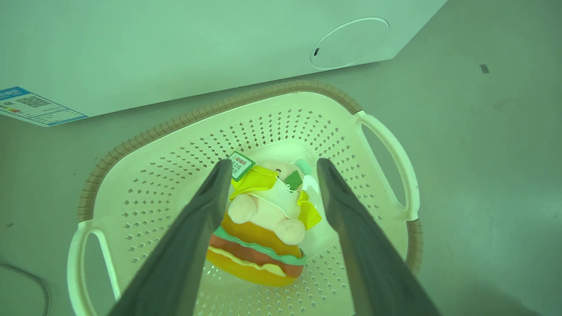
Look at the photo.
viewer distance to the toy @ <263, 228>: 270 millimeters
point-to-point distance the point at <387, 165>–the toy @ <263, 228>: 246 millimeters
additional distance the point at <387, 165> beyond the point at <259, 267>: 130 millimeters
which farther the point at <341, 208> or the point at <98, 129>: the point at <98, 129>
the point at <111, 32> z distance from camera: 209 millimeters
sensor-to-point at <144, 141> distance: 224 millimeters
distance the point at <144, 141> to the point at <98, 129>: 243 millimeters
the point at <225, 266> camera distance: 254 millimeters
